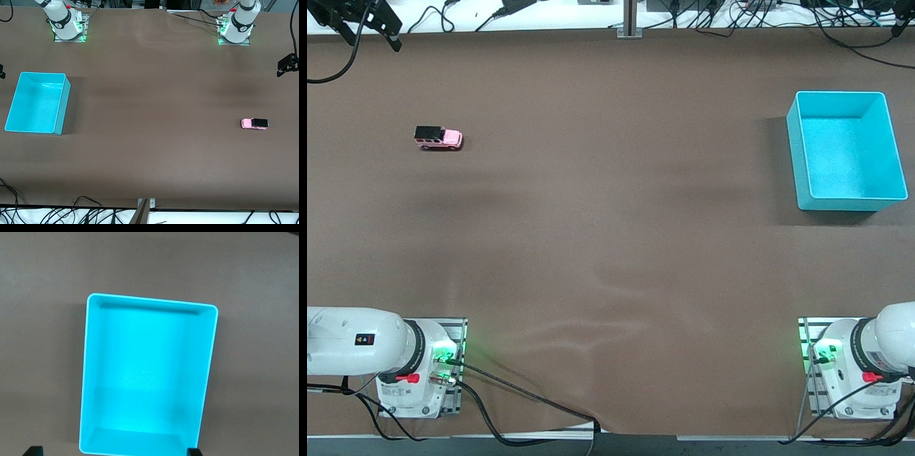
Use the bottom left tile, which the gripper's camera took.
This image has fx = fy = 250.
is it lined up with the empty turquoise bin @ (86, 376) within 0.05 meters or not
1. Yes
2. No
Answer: 2
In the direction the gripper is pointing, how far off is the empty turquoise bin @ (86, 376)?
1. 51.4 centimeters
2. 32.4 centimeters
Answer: 2
